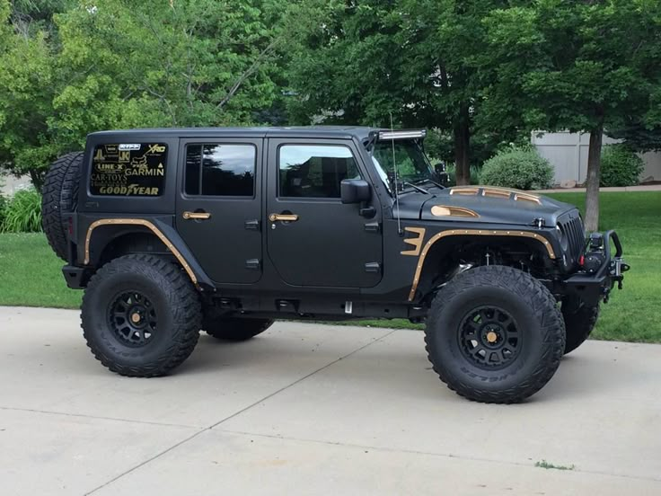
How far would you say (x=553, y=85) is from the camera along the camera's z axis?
15.2 meters

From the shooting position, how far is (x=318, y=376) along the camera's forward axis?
25.2 feet

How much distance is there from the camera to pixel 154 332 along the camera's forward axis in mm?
7480

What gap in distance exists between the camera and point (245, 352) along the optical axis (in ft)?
28.2

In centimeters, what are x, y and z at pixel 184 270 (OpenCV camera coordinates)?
(-117, 18, 762)

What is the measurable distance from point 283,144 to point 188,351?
181 cm

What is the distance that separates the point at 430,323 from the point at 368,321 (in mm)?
2967

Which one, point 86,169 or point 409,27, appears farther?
point 409,27

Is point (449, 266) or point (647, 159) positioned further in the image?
point (647, 159)

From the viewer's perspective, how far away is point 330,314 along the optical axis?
24.6ft

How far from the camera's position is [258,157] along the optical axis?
290 inches

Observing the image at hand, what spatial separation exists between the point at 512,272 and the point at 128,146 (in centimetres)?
320

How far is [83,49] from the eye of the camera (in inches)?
551

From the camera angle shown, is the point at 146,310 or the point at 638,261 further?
the point at 638,261

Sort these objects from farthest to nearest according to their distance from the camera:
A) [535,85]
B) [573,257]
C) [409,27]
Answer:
[409,27], [535,85], [573,257]

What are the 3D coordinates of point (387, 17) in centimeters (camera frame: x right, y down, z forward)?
(107, -433, 1784)

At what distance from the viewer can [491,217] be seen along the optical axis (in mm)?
6711

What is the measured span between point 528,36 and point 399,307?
8888mm

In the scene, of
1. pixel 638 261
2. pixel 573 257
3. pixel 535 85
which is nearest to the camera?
pixel 573 257

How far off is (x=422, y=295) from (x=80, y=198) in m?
2.89

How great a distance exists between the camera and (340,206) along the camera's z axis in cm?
708

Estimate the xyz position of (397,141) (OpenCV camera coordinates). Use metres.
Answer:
(0.55, -0.87, 7.75)

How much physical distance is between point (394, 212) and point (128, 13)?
345 inches
